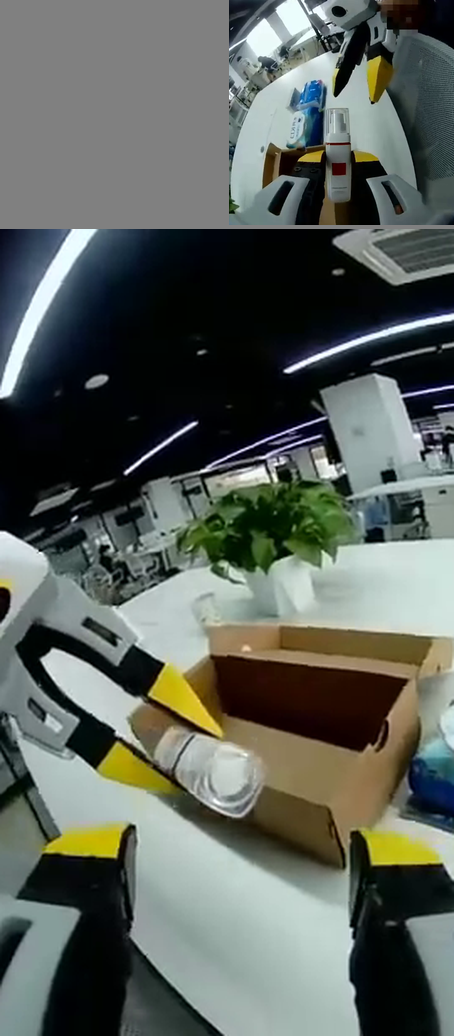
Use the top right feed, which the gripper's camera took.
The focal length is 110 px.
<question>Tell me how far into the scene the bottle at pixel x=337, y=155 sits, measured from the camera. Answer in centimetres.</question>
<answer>11 cm</answer>
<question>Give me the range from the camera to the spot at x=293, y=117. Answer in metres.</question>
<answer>0.33 m</answer>
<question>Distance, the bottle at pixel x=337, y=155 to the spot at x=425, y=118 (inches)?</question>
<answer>8 in</answer>
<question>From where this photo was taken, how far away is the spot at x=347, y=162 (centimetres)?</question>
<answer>11 cm</answer>
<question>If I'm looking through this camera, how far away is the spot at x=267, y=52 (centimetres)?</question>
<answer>369 cm</answer>
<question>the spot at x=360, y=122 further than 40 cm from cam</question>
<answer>no</answer>
